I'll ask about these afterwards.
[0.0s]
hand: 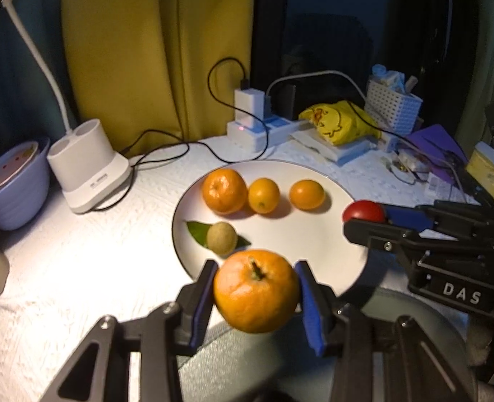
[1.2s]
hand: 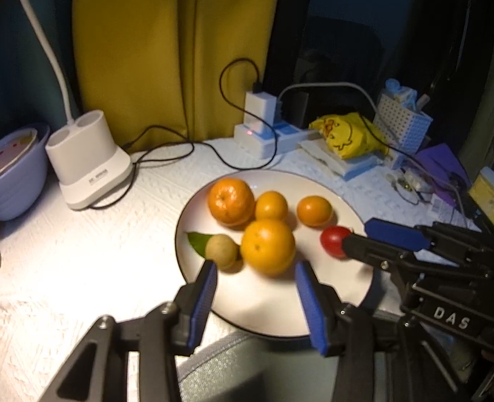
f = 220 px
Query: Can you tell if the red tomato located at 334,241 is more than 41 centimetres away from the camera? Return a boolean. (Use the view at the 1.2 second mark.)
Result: false
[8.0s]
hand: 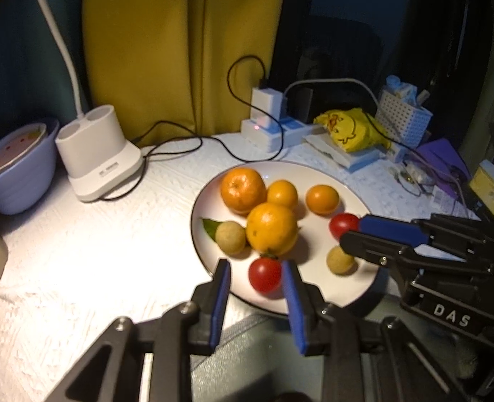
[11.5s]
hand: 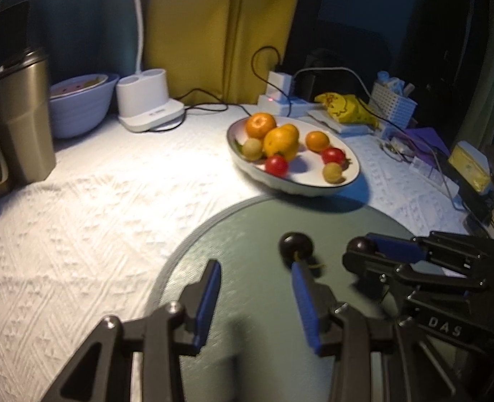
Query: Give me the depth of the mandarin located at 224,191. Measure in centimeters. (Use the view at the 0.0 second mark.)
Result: 19.9
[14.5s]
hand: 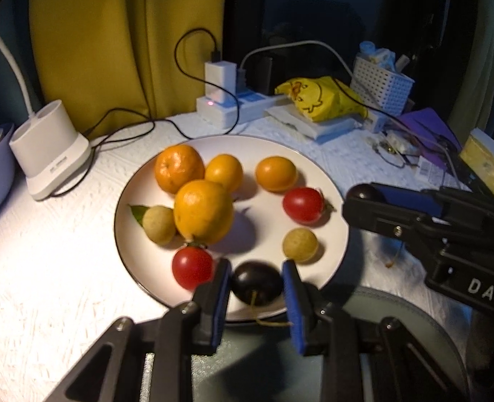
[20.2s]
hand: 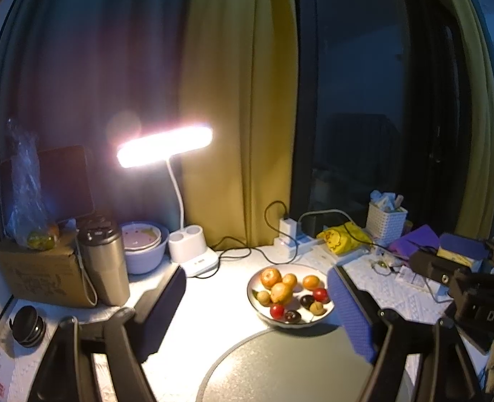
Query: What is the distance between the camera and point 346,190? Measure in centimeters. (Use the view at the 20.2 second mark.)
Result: 72.0
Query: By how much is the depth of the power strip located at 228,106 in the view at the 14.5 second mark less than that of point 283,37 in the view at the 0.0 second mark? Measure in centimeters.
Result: 5.2
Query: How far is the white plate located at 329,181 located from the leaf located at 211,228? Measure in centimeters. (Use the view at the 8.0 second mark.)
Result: 14.3
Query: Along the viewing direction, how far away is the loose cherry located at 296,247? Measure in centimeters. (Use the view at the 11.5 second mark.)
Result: 15.9
